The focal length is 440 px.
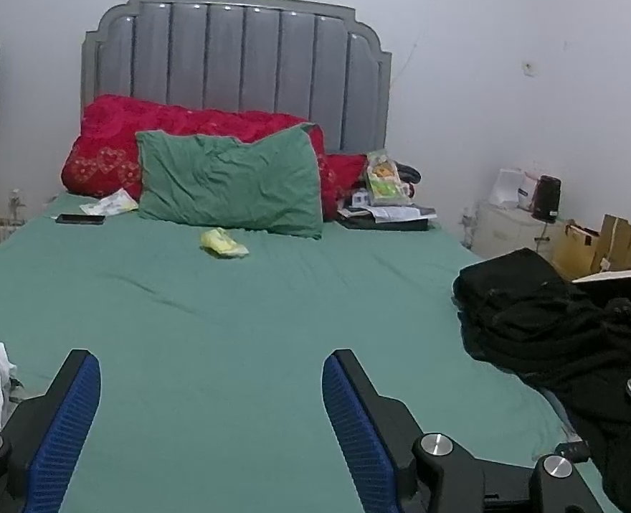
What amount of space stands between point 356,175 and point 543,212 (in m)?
1.321

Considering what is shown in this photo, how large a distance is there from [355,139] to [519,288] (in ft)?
4.510

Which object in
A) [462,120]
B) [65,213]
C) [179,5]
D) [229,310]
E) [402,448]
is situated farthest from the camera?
[462,120]

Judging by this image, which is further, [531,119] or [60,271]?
[531,119]

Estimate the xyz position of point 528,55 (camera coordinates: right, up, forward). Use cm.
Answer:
(133.8, 114.0, 223.6)

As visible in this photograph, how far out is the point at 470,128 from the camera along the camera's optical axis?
2.297m

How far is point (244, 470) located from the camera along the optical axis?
1.597 ft

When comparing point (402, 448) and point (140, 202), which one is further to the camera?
point (140, 202)

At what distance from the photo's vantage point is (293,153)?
139.1 centimetres

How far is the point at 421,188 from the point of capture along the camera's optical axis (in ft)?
7.718

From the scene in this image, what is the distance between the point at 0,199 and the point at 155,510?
2.046 meters

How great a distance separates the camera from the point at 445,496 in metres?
0.075

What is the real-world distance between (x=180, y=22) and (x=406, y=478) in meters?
2.056

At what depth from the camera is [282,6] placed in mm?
1815

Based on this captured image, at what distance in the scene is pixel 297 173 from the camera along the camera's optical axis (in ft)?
4.525

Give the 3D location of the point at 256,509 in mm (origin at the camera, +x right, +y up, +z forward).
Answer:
(-51, -280, 432)

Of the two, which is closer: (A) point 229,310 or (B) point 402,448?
(B) point 402,448

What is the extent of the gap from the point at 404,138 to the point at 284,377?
180.6 cm

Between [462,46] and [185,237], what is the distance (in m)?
1.839

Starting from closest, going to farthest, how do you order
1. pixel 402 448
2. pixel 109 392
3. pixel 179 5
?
pixel 402 448 < pixel 109 392 < pixel 179 5

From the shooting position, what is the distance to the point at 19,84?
162.9cm

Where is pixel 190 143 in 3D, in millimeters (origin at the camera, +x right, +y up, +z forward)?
(-426, 396, 1458)

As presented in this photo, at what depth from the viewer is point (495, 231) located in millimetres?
2360
